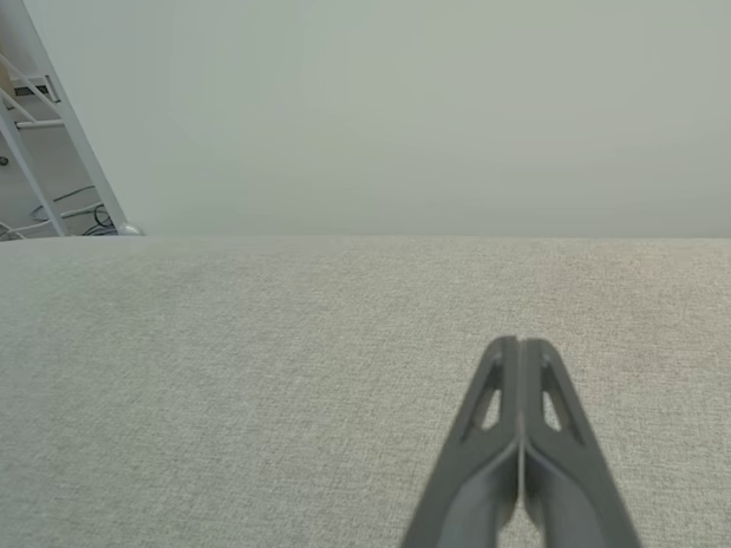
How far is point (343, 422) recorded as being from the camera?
296 mm

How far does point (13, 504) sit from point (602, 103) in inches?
21.70

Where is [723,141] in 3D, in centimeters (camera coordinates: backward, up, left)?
(-52.5, 13.6, -35.5)

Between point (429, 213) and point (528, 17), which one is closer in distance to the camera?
point (528, 17)

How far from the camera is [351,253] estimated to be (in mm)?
466

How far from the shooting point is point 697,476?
0.220 metres

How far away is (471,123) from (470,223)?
4.94 inches

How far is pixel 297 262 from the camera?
18.41 inches

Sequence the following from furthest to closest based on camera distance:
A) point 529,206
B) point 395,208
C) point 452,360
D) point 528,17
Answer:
point 395,208 > point 529,206 > point 528,17 > point 452,360

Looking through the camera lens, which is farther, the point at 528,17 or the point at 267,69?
the point at 267,69

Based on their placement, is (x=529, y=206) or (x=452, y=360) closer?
(x=452, y=360)

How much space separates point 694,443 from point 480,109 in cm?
46.0

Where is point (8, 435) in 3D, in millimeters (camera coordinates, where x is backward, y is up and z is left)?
(-350, -87, 188)

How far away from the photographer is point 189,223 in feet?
2.921

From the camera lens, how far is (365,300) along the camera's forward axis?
39.1cm

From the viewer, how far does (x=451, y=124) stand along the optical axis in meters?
0.639

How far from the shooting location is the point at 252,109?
2.415 feet

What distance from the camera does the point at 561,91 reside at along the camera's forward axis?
56.9cm

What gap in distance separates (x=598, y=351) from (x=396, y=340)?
11.7cm

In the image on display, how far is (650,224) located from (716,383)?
38.6 cm

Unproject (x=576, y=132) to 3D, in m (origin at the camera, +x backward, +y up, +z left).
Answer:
(-0.585, 0.150, -0.220)

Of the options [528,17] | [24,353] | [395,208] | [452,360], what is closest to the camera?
[452,360]

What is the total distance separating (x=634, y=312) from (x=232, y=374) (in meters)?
0.237
